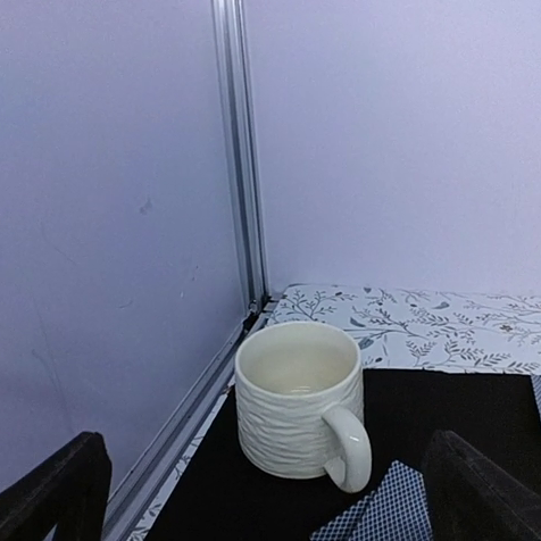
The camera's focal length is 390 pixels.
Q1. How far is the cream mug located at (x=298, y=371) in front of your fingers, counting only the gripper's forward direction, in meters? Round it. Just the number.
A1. 0.18

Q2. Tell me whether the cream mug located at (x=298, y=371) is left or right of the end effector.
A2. right

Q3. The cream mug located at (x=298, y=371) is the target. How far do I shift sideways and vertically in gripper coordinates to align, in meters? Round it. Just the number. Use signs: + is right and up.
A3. [0.03, -0.13]

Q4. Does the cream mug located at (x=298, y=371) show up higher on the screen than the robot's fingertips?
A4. yes

